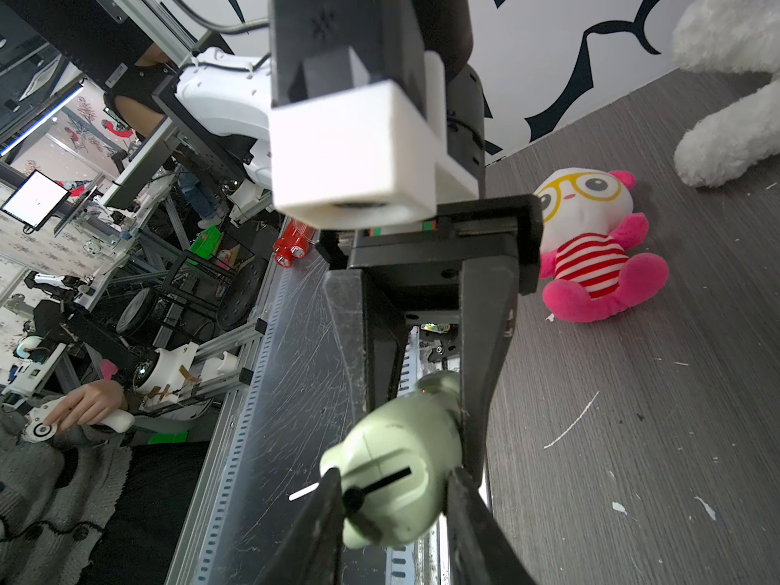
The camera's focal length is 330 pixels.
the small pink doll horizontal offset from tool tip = right: 197 mm
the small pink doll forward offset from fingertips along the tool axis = 270 mm
